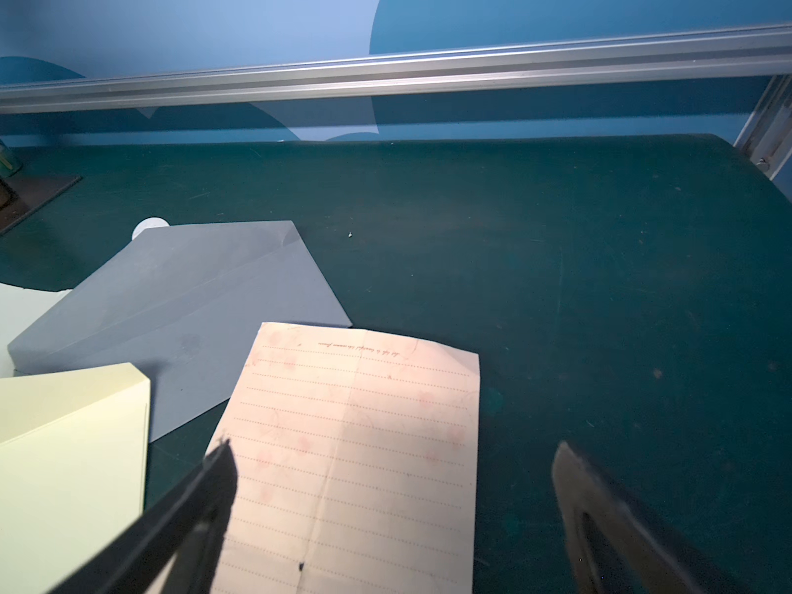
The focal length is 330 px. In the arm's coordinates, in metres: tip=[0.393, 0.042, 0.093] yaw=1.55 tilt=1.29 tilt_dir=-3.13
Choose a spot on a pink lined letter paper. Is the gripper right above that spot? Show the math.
Pink lined letter paper: pixel (354, 437)
Going straight down, the gripper lands at: (407, 542)
Offset right in the picture ≈ -0.028 m
Offset up in the picture ≈ 0.045 m
Picture right, in the arm's axes = (cos(yaw), sin(yaw)) = (cos(1.55), sin(1.55)) = (0.021, 1.000)
Picture up, in the arm's axes = (-sin(yaw), cos(yaw)) = (-1.000, 0.021)
Move = offset right * picture right + offset up * picture up = -0.028 * (0.021, 1.000) + 0.045 * (-1.000, 0.021) = (-0.046, -0.027) m
New position = tip + move = (0.393, 0.042) + (-0.046, -0.027) = (0.347, 0.015) m
Length of the move = sqrt((-0.046)^2 + (-0.027)^2) = 0.053 m
Lined up (within 0.02 m)? 0.053 >= 0.02, so no
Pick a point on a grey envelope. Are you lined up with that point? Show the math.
Grey envelope: pixel (180, 308)
Going straight down, the gripper lands at: (407, 542)
Offset right in the picture ≈ -0.179 m
Offset up in the picture ≈ 0.144 m
Picture right, in the arm's axes = (cos(yaw), sin(yaw)) = (cos(1.55), sin(1.55)) = (0.021, 1.000)
Picture up, in the arm's axes = (-sin(yaw), cos(yaw)) = (-1.000, 0.021)
Move = offset right * picture right + offset up * picture up = -0.179 * (0.021, 1.000) + 0.144 * (-1.000, 0.021) = (-0.148, -0.176) m
New position = tip + move = (0.393, 0.042) + (-0.148, -0.176) = (0.245, -0.134) m
Length of the move = sqrt((-0.148)^2 + (-0.176)^2) = 0.230 m
Lined up (within 0.02 m)? 0.230 >= 0.02, so no
